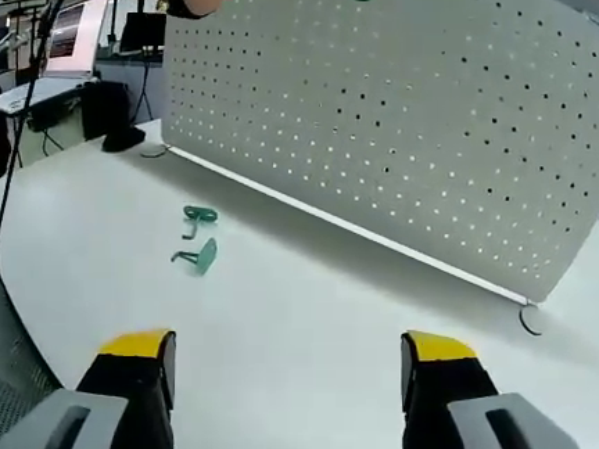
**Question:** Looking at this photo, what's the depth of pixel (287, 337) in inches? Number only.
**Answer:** 9.9

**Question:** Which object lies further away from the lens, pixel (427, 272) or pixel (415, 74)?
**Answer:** pixel (427, 272)

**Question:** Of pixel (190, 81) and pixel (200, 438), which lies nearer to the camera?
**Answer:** pixel (200, 438)

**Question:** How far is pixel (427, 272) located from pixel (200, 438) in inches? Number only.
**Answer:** 12.5

